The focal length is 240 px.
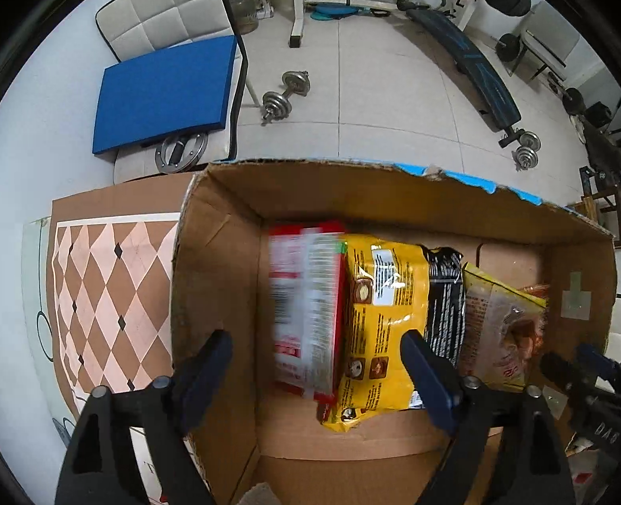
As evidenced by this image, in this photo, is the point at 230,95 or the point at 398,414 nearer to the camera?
the point at 398,414

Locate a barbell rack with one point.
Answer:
(298, 22)

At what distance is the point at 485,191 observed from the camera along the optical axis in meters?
0.086

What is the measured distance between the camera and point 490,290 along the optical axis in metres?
0.158

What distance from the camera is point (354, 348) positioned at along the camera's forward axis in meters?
0.152

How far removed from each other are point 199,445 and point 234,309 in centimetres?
9.1

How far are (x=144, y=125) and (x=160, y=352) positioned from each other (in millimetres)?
562

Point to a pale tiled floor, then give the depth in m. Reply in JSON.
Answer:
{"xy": [392, 113], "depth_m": 0.946}

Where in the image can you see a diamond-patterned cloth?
(103, 296)

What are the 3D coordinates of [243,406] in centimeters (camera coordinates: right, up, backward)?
(-5.4, -12.0, -15.8)

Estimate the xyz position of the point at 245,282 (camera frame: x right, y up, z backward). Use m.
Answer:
(-0.046, -0.021, -0.168)

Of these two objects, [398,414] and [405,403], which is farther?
[398,414]

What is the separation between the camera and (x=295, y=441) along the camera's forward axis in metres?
0.185

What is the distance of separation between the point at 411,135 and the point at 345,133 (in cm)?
30.4

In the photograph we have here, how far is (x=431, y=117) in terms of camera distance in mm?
938

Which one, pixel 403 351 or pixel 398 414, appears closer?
pixel 403 351

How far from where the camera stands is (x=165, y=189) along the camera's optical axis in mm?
211

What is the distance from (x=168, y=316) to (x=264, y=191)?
0.562 ft

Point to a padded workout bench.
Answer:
(468, 62)

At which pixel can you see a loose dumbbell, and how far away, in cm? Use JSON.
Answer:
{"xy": [285, 95], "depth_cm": 91.2}

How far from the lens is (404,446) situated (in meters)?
0.179

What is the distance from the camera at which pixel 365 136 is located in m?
0.941

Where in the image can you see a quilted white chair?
(161,18)
